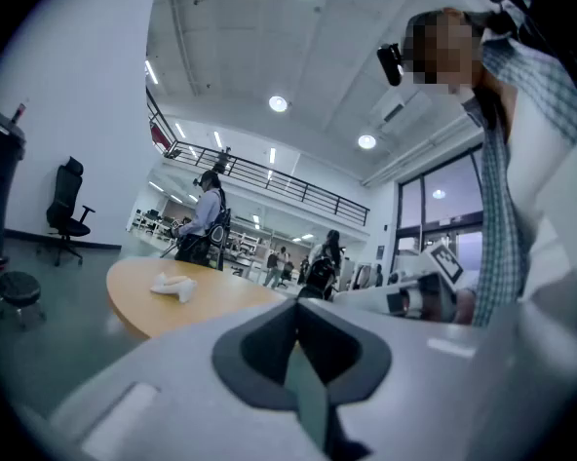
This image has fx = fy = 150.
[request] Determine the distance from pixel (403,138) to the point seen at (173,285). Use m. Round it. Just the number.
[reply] 5.0
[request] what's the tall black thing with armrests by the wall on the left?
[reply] that's an office chair.
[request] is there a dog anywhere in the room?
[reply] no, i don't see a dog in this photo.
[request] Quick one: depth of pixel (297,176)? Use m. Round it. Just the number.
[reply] 4.1
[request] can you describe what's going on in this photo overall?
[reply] it's a wide fisheye view of a big indoor workspace with a high white ceiling and a railed upper level. a few people are standing around, some wearing gear on their backs, and someone in a checked shirt is close to the camera on the right. dark gripper jaws show up at the bottom, near a light wooden tabletop.
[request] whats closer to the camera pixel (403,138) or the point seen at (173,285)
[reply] point seen at (173,285)
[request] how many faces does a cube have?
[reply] a cube has six faces.
